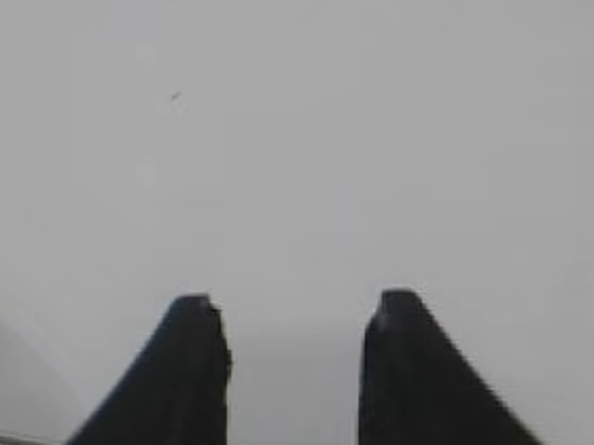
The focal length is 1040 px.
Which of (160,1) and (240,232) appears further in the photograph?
(160,1)

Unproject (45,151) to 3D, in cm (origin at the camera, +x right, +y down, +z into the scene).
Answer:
(-10.7, -3.0, 44.3)

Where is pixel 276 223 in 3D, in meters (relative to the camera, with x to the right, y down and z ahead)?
(-0.007, 0.000, 0.387)

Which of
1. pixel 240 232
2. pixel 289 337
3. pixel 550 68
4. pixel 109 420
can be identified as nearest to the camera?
pixel 109 420

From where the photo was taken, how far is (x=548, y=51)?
1.396 feet

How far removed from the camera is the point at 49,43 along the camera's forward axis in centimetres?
50.1

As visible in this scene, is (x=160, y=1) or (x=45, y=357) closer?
(x=45, y=357)

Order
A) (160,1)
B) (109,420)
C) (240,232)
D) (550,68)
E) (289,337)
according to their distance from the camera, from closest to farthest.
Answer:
1. (109,420)
2. (289,337)
3. (240,232)
4. (550,68)
5. (160,1)

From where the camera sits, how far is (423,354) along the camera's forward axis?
102 mm

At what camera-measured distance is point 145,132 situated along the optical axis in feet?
1.441

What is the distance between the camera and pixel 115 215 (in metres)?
0.406

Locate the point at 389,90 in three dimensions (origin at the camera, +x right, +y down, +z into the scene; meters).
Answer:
(0.038, -0.055, 0.428)

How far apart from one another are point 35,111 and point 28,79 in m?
0.027

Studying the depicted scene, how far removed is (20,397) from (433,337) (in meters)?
0.275

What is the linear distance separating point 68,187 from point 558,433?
8.53 inches

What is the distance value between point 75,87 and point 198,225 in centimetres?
11.8

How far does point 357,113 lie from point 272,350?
119 mm

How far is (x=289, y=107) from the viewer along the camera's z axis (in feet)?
1.417

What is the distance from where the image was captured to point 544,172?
0.379 metres

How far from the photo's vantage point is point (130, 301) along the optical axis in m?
0.374

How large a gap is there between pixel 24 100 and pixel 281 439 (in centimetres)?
22.4

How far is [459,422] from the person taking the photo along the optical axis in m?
0.090

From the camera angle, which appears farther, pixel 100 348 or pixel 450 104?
pixel 450 104
